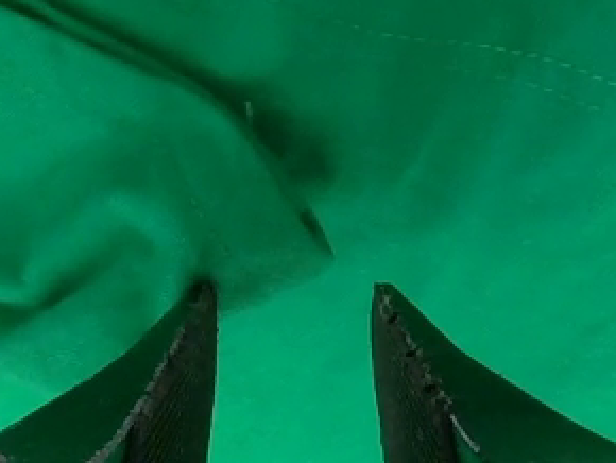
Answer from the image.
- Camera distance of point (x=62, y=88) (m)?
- 0.15 meters from the camera.
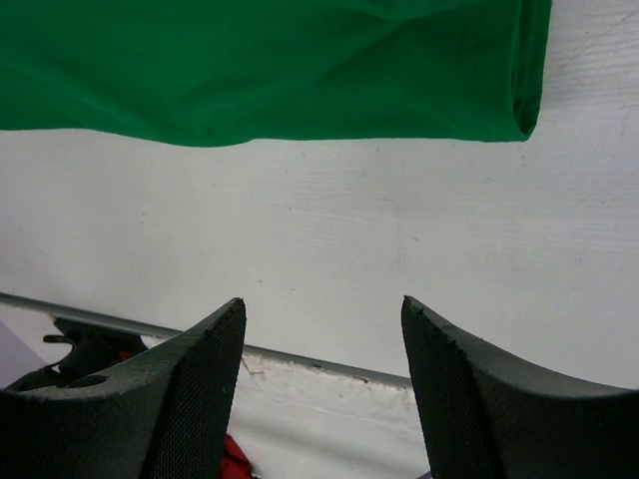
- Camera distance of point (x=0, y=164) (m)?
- 0.38 meters from the camera.
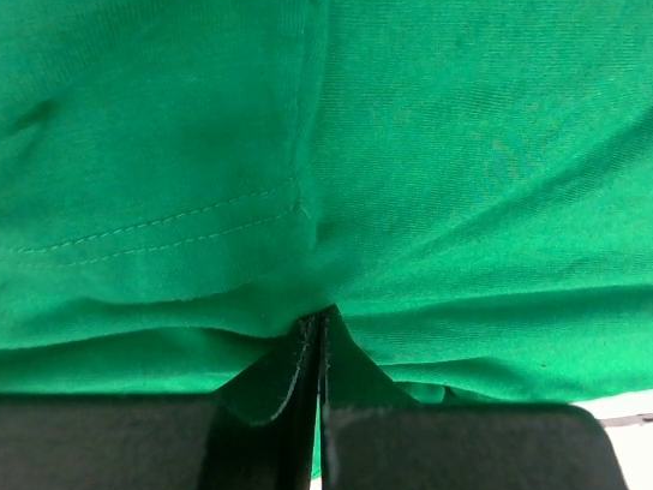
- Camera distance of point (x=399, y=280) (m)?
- 0.14 meters from the camera.
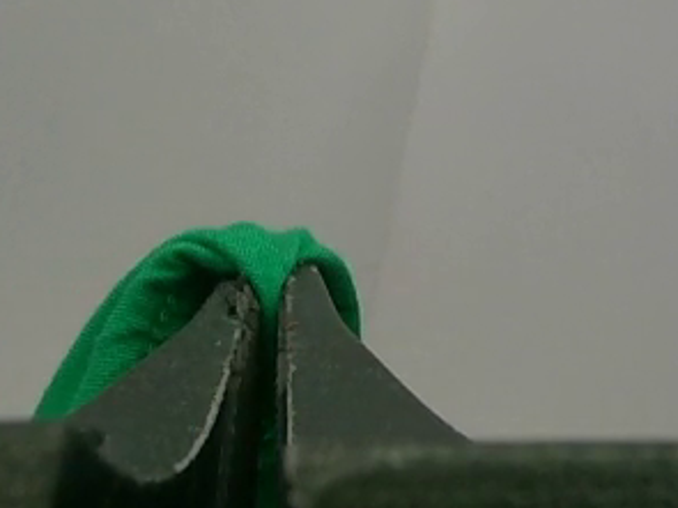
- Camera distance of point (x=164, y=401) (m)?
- 0.09 meters from the camera.
